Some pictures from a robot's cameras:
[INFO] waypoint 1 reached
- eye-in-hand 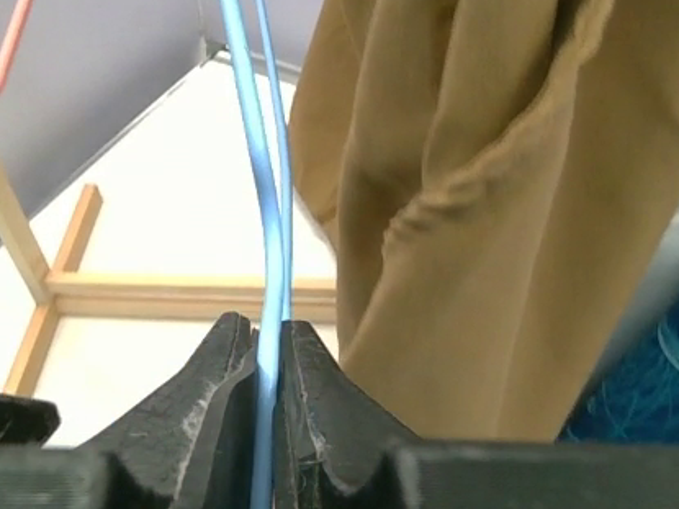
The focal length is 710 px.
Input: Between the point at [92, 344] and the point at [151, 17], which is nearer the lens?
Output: The point at [92, 344]
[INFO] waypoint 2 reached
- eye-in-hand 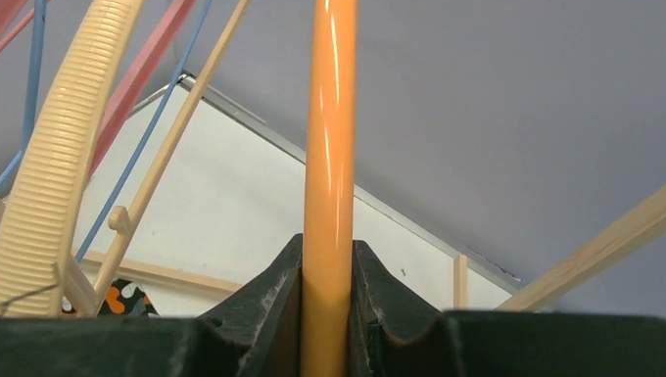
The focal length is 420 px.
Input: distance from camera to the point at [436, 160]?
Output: 60.2 cm
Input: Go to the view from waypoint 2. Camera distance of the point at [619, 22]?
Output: 37.0 cm
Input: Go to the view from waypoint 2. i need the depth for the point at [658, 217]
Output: 29.4 cm
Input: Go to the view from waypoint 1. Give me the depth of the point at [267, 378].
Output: 11.5 cm
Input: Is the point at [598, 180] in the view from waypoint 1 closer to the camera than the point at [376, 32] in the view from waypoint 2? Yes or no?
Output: Yes
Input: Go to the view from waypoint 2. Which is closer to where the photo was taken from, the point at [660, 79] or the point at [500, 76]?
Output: The point at [660, 79]
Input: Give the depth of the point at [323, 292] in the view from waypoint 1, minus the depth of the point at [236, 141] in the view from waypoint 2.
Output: -17.5 cm
